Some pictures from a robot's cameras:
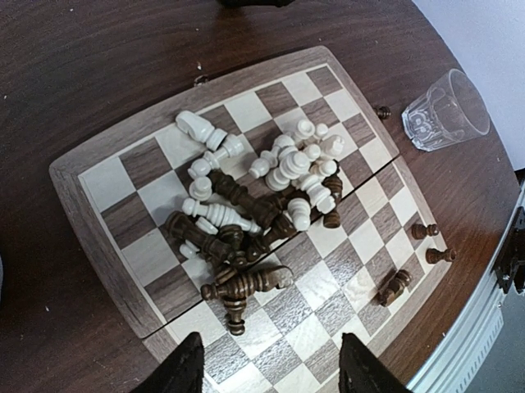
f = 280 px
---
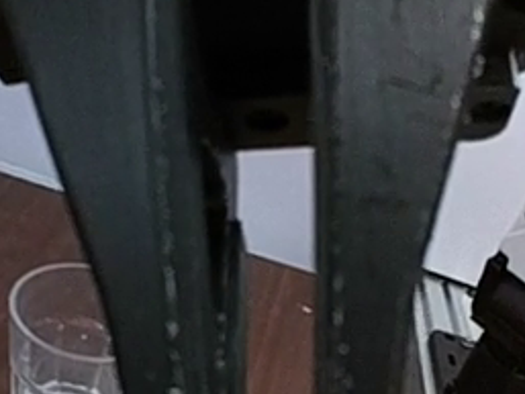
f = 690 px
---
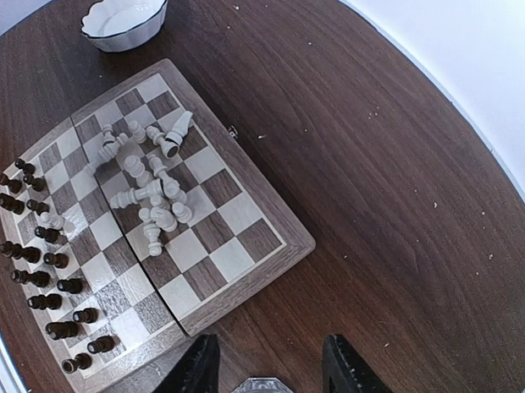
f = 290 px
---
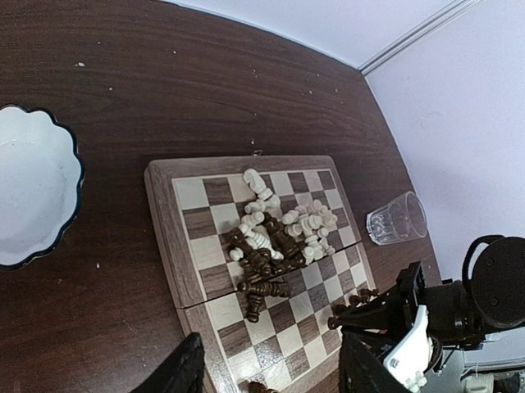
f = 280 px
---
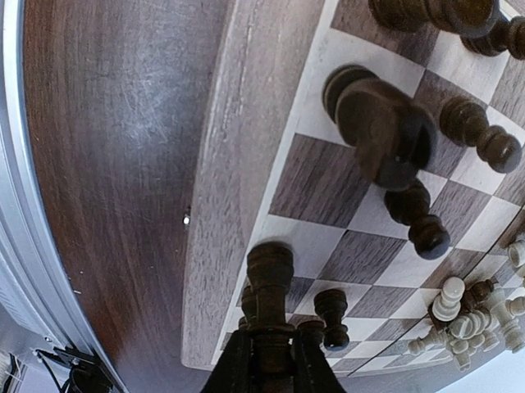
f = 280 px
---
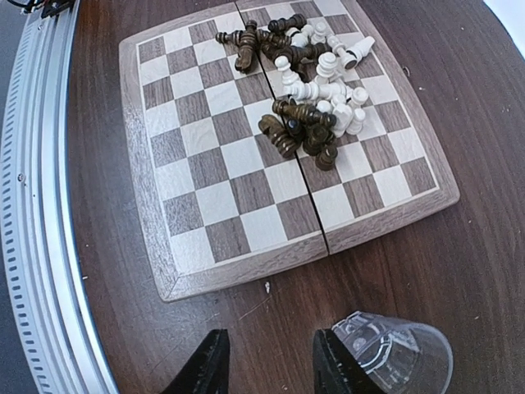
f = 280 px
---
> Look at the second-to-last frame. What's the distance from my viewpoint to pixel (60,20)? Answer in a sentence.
Pixel (60,20) appears at a camera distance of 7.0 centimetres.
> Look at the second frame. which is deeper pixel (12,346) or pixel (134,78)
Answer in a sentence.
Comparing pixel (134,78) and pixel (12,346), the more distant object is pixel (12,346).
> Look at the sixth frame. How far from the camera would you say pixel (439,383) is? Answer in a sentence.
In camera coordinates, pixel (439,383) has a depth of 13.6 centimetres.
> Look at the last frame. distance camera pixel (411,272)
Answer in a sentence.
From the lens, pixel (411,272) is about 23.4 centimetres away.
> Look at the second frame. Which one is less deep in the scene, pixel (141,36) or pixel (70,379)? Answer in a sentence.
When pixel (141,36) and pixel (70,379) are compared by distance to the camera, the closer is pixel (141,36).
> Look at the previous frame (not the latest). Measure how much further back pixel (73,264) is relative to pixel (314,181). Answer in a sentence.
Taking pixel (314,181) as the reference, pixel (73,264) is farther away by 6.4 centimetres.
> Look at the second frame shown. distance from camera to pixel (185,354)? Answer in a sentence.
The distance from the camera to pixel (185,354) comes out to 6.8 centimetres.
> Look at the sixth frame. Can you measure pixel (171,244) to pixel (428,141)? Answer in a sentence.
The estimated distance from pixel (428,141) to pixel (171,244) is 25.1 centimetres.
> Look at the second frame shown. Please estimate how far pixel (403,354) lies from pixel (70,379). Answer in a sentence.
Pixel (403,354) and pixel (70,379) are 29.2 centimetres apart.
